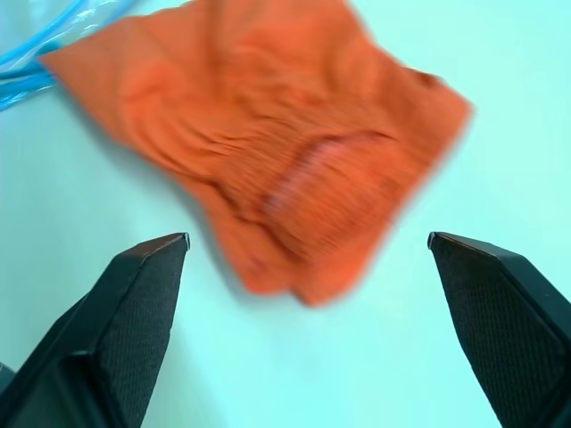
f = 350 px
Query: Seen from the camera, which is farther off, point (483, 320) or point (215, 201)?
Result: point (215, 201)
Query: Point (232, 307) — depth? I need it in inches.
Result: 6.8
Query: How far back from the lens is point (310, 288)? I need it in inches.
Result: 7.0
